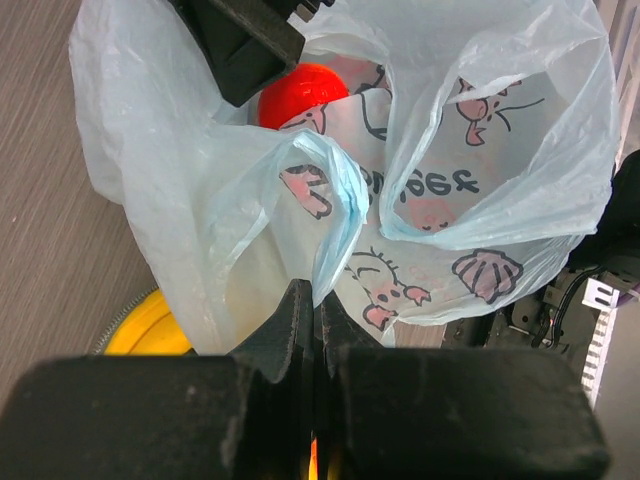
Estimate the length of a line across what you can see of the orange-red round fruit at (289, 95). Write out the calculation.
Physical size: about 6.4 cm
Edges: (258, 111), (336, 74)
Size in pixels = sqrt((336 - 258)^2 + (111 - 74)^2) = 86 px
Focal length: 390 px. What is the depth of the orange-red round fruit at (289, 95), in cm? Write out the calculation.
Distance from the camera = focal length * physical size / size in pixels = 390 * 6.4 / 86 = 29.0 cm
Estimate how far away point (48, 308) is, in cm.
30.2
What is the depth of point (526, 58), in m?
0.253
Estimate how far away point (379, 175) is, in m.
0.306
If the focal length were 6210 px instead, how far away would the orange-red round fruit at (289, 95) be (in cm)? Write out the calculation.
Distance from the camera = focal length * physical size / size in pixels = 6210 * 6.4 / 86 = 462.1 cm
